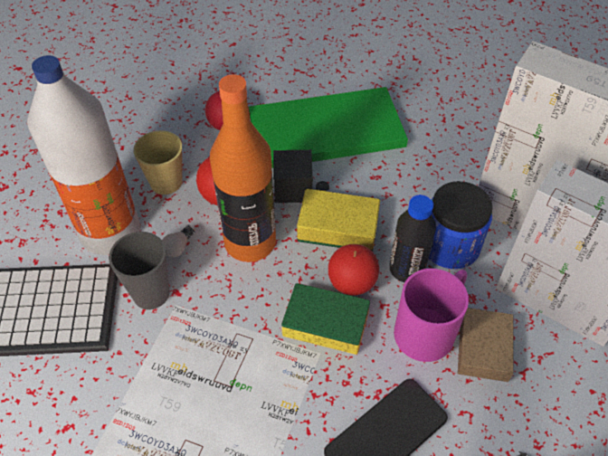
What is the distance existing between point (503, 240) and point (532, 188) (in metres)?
0.100

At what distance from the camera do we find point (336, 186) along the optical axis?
107.2 centimetres

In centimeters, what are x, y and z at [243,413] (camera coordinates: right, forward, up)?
(-7.4, 85.7, -22.9)

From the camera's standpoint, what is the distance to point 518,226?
1015 mm

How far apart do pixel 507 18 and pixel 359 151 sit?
18.30 inches

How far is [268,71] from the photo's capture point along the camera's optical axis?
1230 mm

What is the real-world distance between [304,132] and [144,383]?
46.5cm

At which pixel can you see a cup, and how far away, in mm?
(141,261), 938 mm

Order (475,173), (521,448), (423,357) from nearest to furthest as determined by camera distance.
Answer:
(521,448) < (423,357) < (475,173)

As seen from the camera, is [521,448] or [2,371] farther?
[2,371]

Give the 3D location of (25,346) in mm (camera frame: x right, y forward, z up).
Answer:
(-356, 897, -152)

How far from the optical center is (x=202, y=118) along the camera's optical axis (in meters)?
1.161

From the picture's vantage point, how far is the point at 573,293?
2.858 ft

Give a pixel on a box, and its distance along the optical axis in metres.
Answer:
(486,345), 0.879 metres

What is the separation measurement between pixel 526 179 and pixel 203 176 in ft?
1.490

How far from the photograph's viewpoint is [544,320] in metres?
0.932

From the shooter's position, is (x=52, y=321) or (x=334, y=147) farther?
(x=334, y=147)

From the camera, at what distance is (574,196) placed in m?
0.781

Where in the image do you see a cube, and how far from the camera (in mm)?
(291,175), 1011 mm

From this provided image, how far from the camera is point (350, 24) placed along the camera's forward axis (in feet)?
4.289

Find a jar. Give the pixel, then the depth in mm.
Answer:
(460, 223), 903 mm
